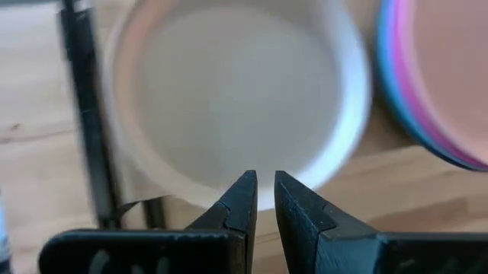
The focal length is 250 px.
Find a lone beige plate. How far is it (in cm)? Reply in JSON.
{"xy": [237, 99], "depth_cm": 19.5}
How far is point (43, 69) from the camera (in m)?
0.314
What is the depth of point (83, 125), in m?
0.153
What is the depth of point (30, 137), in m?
0.311
